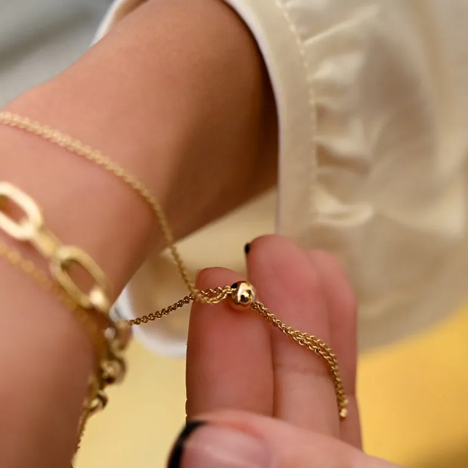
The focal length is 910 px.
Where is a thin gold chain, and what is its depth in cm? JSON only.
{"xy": [168, 238], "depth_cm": 14.9}
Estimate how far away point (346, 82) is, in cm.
18.4
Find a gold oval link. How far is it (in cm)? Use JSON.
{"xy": [72, 287], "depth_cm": 12.5}
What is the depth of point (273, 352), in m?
0.178
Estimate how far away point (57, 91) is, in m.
0.147
